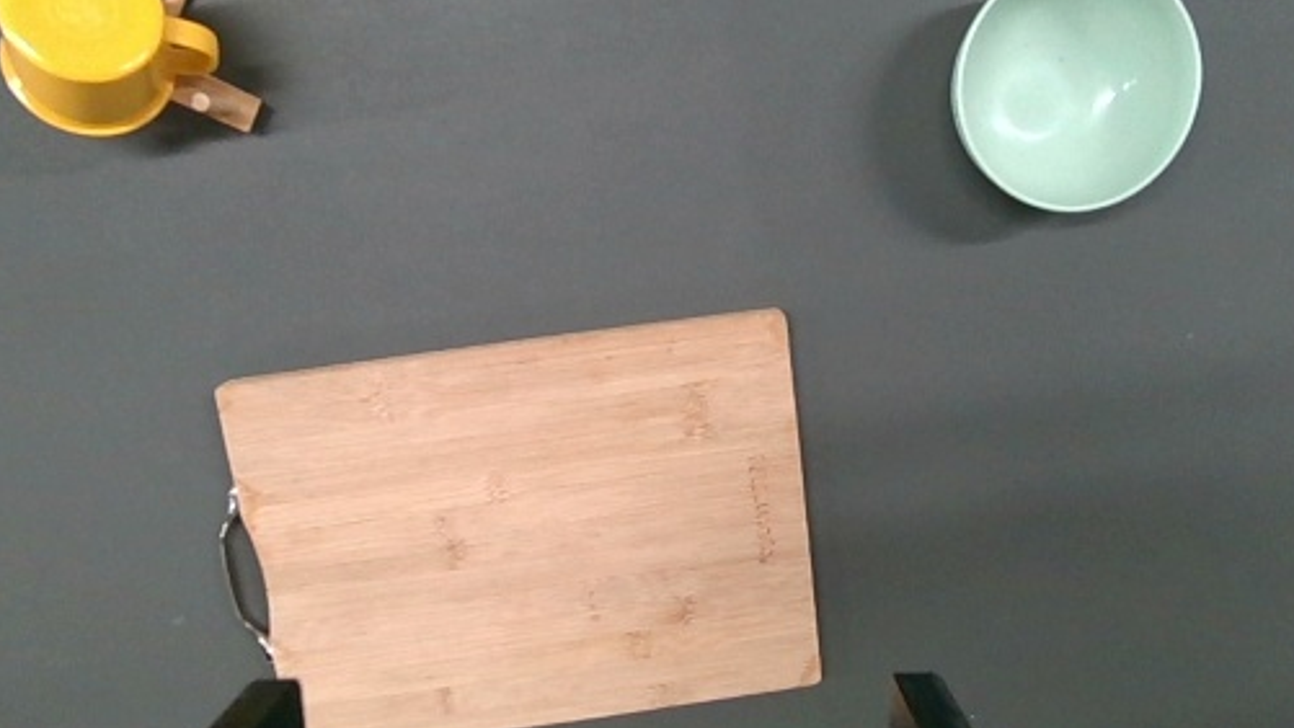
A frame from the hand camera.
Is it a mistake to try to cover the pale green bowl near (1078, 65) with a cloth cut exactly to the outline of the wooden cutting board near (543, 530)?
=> no
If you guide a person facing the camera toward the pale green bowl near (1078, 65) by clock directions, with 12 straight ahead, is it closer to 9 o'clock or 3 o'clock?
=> 9 o'clock
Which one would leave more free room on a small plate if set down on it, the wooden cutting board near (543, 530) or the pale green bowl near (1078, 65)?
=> the pale green bowl
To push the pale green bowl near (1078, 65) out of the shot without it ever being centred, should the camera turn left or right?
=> left
